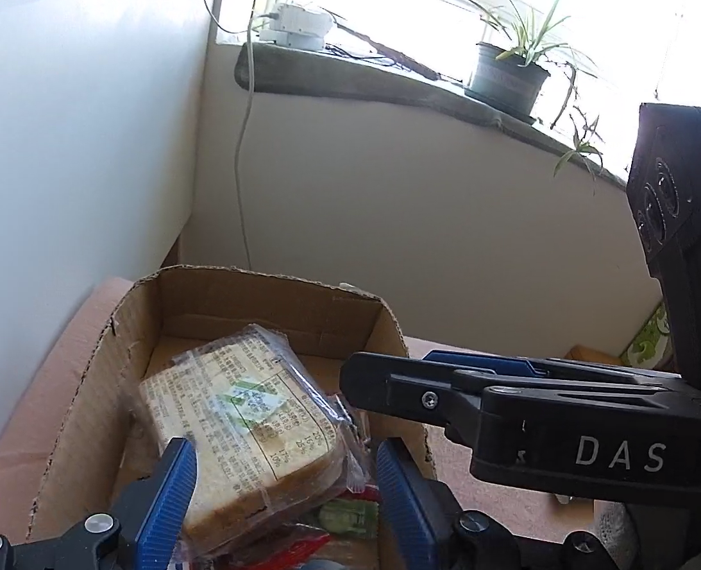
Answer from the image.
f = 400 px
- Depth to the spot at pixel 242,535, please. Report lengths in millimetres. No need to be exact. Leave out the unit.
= 135
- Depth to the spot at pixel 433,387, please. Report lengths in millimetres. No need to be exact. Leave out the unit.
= 108
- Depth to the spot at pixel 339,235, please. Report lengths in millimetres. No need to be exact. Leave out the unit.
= 705
